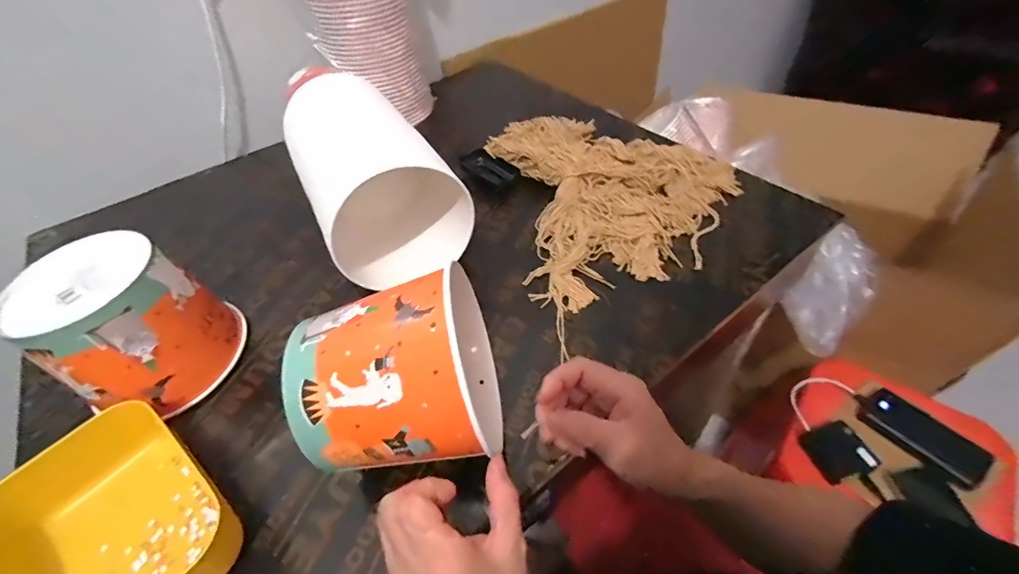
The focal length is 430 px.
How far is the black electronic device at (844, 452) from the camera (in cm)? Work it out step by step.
Edge pixels: (822, 424), (865, 475)
Real size ≈ 10.2 cm
Size in pixels = √((865 − 822)² + (475 − 424)²) = 67 px
Depth = focal length × real size / size in pixels = 430 × 10.2 / 67 = 65.5 cm
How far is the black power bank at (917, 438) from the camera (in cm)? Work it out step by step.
Edge pixels: (857, 395), (986, 476)
Real size ≈ 23.5 cm
Size in pixels = √((986 − 857)² + (476 − 395)²) = 152 px
Depth = focal length × real size / size in pixels = 430 × 23.5 / 152 = 66.5 cm
